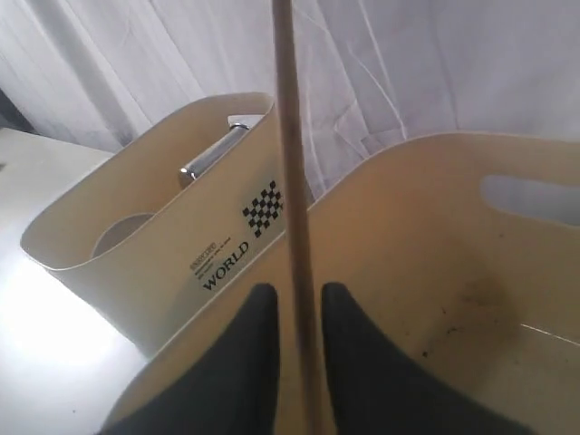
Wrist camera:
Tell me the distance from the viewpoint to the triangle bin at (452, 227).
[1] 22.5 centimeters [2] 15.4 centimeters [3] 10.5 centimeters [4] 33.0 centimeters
4
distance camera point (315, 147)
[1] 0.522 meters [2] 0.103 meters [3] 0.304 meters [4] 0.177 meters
1
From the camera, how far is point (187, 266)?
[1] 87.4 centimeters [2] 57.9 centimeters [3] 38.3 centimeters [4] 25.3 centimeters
3
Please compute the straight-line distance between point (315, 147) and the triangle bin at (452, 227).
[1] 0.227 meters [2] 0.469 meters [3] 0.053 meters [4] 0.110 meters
1
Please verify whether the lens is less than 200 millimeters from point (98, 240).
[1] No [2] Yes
1
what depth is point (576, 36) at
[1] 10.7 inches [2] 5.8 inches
1
